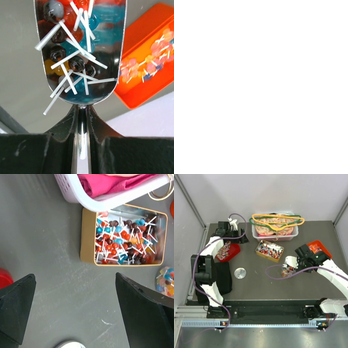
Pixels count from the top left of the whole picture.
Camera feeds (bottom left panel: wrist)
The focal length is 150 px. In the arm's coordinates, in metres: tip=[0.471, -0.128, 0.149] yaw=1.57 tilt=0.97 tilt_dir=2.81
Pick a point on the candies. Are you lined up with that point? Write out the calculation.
Candies: pixel (121, 241)
Where the gripper would land, going straight down: (45, 270)
Error right in the image ≈ 0.160 m
Error up in the image ≈ 0.060 m
Image right, in the arm's axes = (cos(yaw), sin(yaw)) = (cos(1.57), sin(1.57)) = (0.001, 1.000)
Image up, in the arm's axes = (-sin(yaw), cos(yaw)) = (-1.000, 0.001)
Move = error right × image right + error up × image up = 0.160 × (0.001, 1.000) + 0.060 × (-1.000, 0.001) = (-0.060, 0.160) m
Goal = tip + move = (0.471, -0.128) + (-0.060, 0.160) = (0.411, 0.032) m
Distance to move = √((-0.060)² + 0.160²) = 0.171 m
Lined up (within 0.02 m)? 0.171 ≥ 0.02, so no
